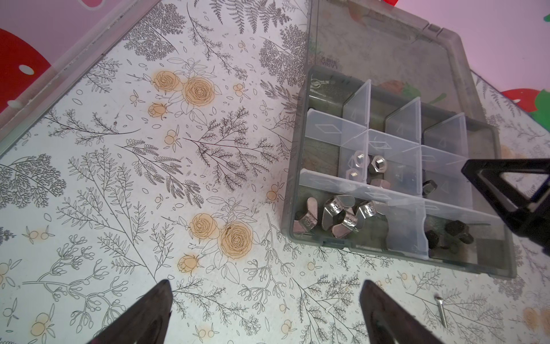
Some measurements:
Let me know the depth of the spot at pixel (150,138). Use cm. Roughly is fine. 23 cm.
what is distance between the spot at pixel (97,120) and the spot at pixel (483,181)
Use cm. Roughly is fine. Somewhere around 42 cm.
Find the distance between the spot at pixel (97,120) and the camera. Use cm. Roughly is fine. Depth: 22 cm.
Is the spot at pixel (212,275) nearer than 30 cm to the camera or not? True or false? true
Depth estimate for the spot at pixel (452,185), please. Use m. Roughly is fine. The camera is 0.25 m from the spot at pixel (452,185).
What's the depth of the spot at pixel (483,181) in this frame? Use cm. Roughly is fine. Depth: 20 cm.
